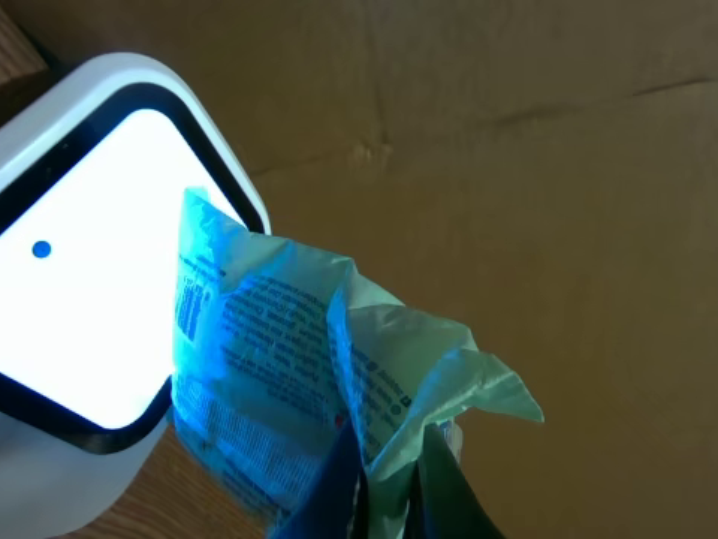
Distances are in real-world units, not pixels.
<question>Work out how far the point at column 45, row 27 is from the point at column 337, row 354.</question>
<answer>about 20.5 cm</answer>
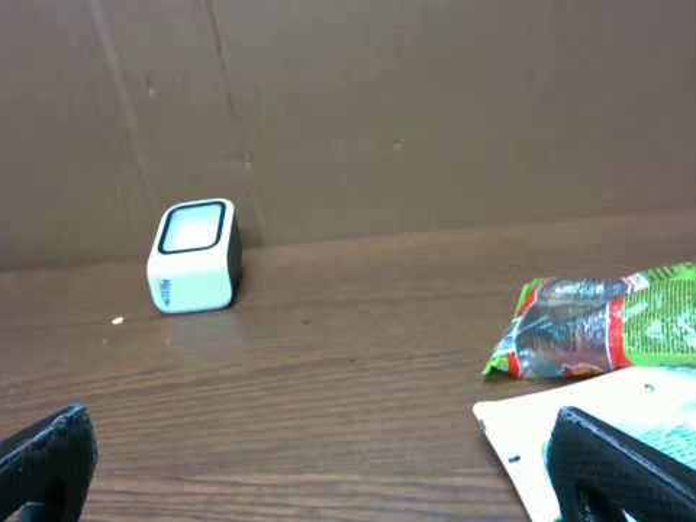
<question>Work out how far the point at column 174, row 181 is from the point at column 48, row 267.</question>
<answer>about 25.4 cm</answer>
